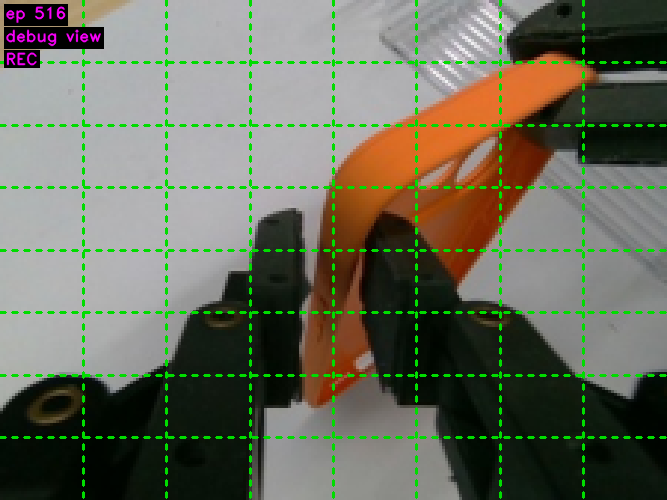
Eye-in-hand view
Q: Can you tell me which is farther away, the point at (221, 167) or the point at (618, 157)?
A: Of the pair the point at (221, 167) and the point at (618, 157), the one farther out is the point at (221, 167).
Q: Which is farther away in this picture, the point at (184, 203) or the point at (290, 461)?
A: Comparing the point at (184, 203) with the point at (290, 461), the object at greater depth is the point at (184, 203).
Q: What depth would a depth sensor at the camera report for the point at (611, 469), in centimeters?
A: The point at (611, 469) is at a depth of 4.6 cm.
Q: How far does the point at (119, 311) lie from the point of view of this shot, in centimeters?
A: The point at (119, 311) sits 23.9 cm from the camera.
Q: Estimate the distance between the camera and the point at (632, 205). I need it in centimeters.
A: Judging by eye, the point at (632, 205) is 28.1 cm from the camera.
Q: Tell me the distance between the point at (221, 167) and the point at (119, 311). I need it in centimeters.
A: The real-world distance between the point at (221, 167) and the point at (119, 311) is approximately 10.5 cm.
